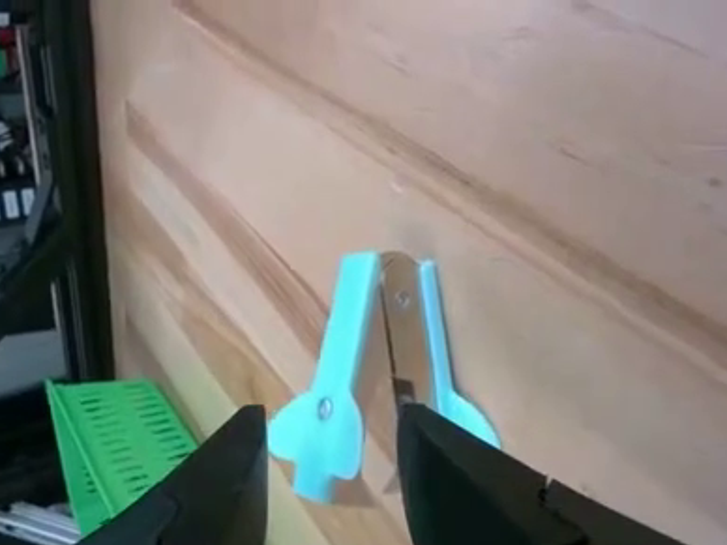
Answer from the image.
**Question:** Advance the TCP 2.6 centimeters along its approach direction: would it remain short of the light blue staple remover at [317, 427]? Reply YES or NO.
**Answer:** NO

